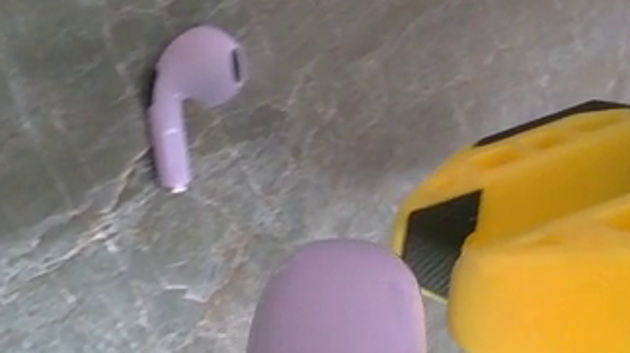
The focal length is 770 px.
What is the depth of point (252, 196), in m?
0.18
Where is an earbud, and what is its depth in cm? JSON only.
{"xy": [199, 67], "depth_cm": 14.6}
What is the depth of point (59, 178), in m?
0.14
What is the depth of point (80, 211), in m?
0.14
